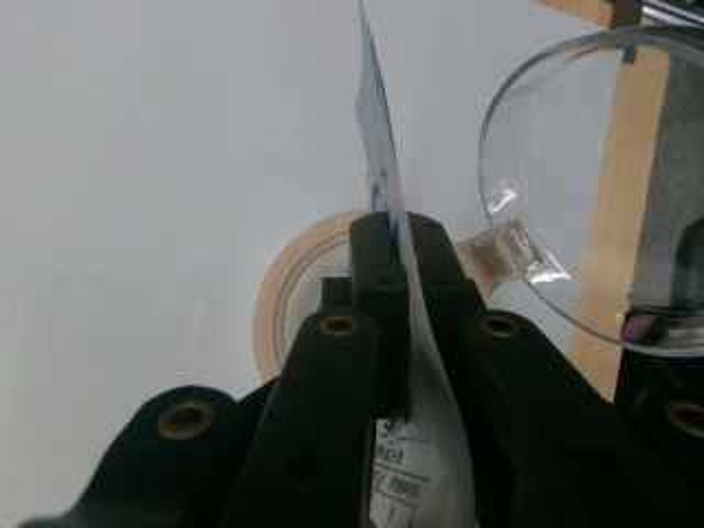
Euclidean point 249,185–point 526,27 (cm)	20
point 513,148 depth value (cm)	13
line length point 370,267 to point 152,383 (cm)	18
